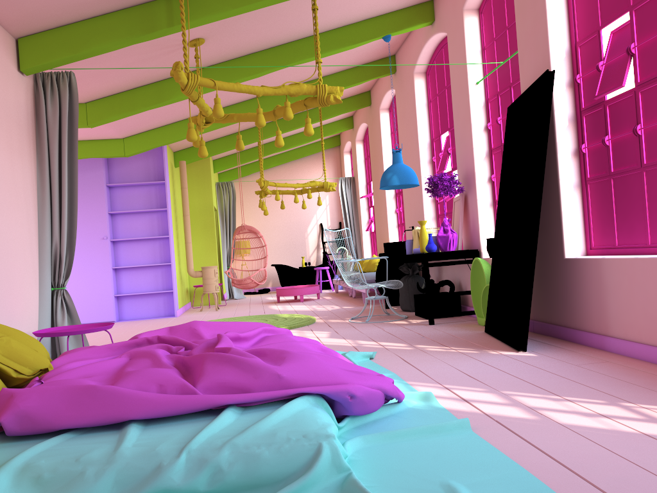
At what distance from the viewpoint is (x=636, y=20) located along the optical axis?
13.3 ft

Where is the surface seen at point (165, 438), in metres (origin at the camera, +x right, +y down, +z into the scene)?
(-0.63, 0.72, 2.21)

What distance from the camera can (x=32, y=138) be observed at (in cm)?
513

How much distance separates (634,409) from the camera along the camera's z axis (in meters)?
2.82

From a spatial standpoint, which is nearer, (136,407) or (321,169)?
(136,407)

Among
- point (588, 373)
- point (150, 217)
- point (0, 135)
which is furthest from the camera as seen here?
point (150, 217)

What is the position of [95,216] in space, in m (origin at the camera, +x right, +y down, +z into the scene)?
(-3.93, -0.62, 9.58)

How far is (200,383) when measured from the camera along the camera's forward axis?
252 cm

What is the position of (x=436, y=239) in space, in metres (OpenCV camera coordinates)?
(1.30, -0.16, 6.83)

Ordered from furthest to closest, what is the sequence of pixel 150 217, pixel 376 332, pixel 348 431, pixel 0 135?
1. pixel 150 217
2. pixel 376 332
3. pixel 0 135
4. pixel 348 431

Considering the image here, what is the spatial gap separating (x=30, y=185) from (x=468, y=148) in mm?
4632

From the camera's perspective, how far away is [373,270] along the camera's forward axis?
10.6m

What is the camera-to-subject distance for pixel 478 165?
6.57 meters

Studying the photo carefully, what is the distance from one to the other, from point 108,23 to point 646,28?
4292 millimetres

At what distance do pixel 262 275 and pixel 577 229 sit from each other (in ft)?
25.6

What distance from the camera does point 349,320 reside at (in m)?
7.41

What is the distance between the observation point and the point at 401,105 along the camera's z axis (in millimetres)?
9367

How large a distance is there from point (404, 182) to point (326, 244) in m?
8.48

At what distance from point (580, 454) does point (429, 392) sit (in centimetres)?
108

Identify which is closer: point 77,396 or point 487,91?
point 77,396

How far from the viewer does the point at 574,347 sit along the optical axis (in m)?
4.50

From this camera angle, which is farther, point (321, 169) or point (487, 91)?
point (321, 169)

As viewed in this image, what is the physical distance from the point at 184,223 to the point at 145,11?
582 centimetres
